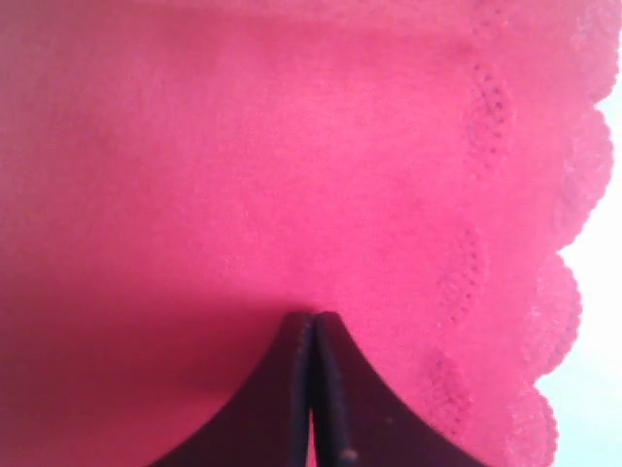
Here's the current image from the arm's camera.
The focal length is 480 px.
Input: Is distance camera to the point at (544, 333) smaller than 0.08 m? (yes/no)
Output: No
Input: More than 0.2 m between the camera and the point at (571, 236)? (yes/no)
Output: No
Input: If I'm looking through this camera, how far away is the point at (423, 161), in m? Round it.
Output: Estimated at 0.11 m.
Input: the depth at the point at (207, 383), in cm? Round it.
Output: 11 cm, roughly.
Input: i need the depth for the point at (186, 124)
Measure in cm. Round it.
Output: Somewhere near 11 cm.
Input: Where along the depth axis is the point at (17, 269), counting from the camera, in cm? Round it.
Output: 11 cm from the camera.
